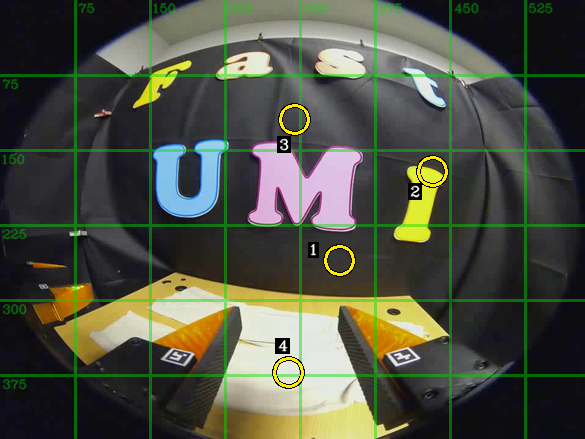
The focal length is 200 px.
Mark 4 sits 11 in from the camera.
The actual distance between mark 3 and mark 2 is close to 21 in.
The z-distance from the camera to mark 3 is 21 in.
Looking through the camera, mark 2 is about 22 in away.
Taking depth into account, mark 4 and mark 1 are 17 in apart.
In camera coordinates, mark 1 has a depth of 25 in.
